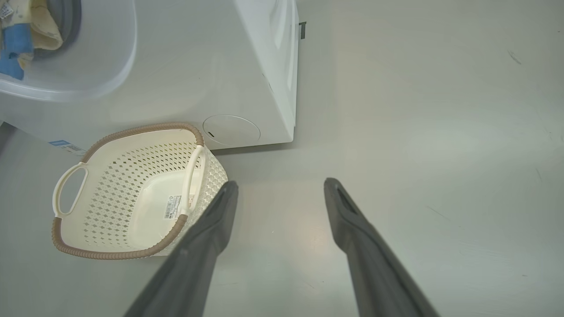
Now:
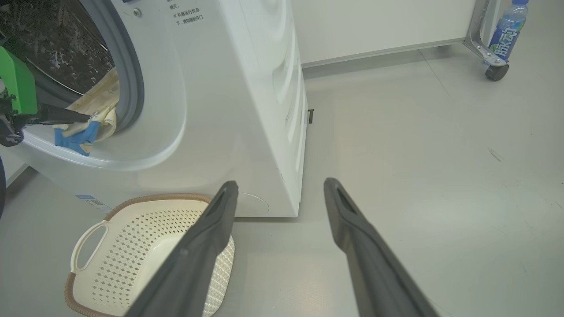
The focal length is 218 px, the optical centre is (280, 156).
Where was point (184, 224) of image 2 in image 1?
[175, 160]
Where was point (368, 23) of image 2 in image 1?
out of view
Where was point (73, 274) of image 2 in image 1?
[58, 219]
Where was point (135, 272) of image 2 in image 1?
[128, 214]
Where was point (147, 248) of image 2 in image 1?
[137, 190]
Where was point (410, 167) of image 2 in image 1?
[419, 78]
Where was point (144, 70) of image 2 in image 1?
out of view
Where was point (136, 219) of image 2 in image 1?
[118, 159]
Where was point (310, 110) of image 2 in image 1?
[301, 23]
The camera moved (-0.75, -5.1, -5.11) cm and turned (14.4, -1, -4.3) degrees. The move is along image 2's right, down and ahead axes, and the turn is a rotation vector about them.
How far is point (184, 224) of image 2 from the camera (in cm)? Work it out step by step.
Match in image 1: (175, 160)
Lens distortion: small
With the camera's turn undone = (175, 160) rotated by (-14.4, 1, 4.3) degrees = (174, 208)
Shift in y = 208 - 224 = -16 px
Pixels from centre = 208 - 156 = 52 px
Depth = (focal length * move down - pixels from centre * move ahead) / shift = (218 * (-5.1) - 52 * (-5.11)) / (-16) = (-1111.8 - (-265.72)) / (-16) = -846.08 / (-16) = 52.9 cm
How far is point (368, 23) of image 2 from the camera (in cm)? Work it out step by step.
Match in image 1: out of view, so can't triangulate
Depth: about 67.0 cm
